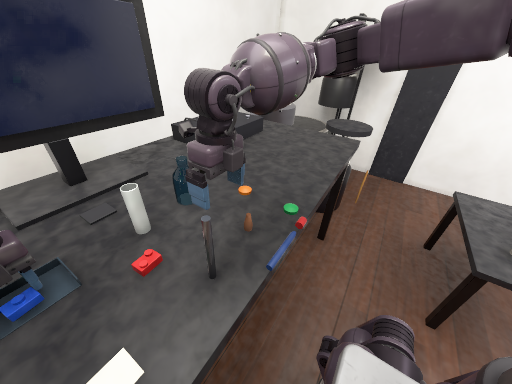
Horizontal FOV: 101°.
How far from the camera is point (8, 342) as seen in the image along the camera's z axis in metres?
0.33

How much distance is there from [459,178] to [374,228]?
113.7 centimetres

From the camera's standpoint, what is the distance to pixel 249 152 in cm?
98.8

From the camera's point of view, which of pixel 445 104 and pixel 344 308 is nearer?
pixel 344 308

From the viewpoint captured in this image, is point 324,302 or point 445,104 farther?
point 445,104

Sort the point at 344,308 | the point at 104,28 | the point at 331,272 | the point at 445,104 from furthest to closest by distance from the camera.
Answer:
the point at 445,104 > the point at 331,272 > the point at 344,308 > the point at 104,28

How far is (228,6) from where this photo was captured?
164.4cm

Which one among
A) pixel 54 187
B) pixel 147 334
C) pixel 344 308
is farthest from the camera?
pixel 344 308

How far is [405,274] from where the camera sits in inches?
52.71

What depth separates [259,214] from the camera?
0.62 metres

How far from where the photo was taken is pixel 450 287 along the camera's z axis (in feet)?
4.19

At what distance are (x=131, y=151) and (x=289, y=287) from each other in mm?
1090

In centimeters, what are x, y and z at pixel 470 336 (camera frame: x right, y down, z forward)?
(106.9, 72.0, 105.5)

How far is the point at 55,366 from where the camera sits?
31.2 centimetres

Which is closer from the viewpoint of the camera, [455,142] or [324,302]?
[324,302]

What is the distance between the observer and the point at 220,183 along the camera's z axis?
0.75 m

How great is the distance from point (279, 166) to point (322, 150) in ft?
0.98

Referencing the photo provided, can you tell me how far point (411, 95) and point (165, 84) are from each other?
6.858ft

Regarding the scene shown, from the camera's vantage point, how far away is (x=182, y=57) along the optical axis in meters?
1.47

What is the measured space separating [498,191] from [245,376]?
2.58 m

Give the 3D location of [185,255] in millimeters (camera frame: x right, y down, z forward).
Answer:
(-162, 146, 487)

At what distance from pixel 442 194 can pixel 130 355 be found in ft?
9.11

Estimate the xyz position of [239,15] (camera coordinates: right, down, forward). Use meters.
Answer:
(-0.138, -1.473, 1.766)
